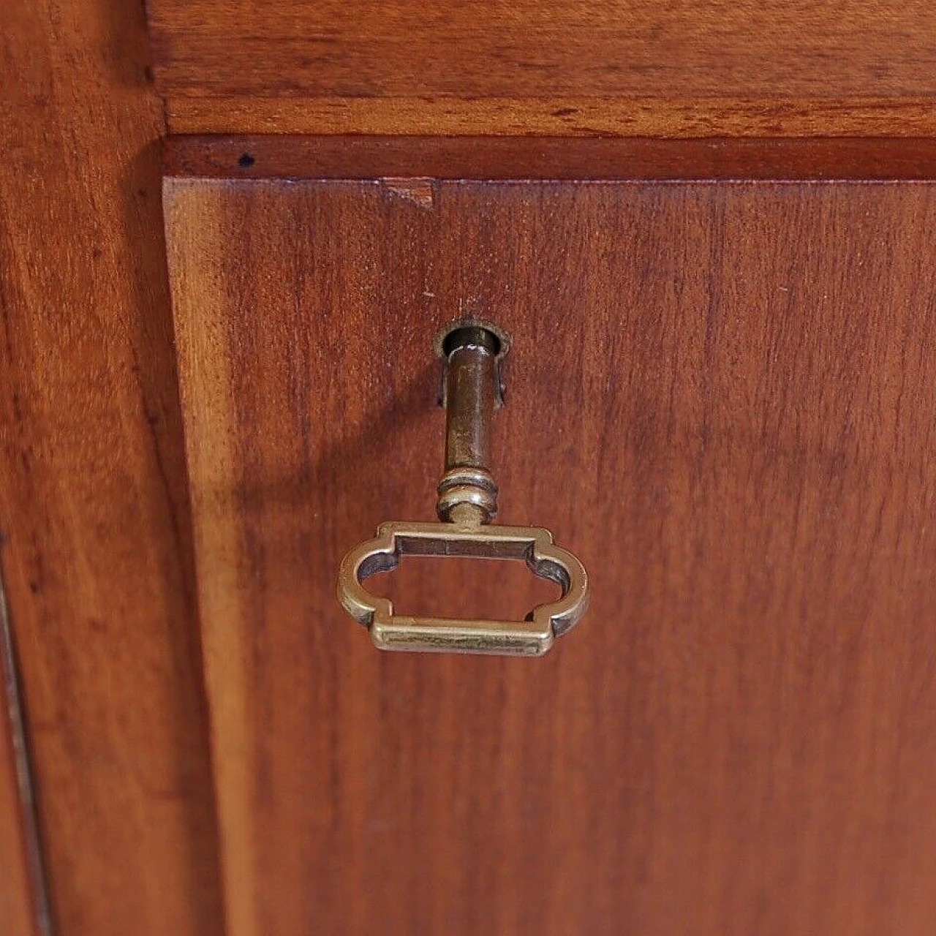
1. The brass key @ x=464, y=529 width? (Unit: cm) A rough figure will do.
It's about 3 centimeters across.
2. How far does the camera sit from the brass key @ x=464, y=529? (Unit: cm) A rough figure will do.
23 centimeters, roughly.
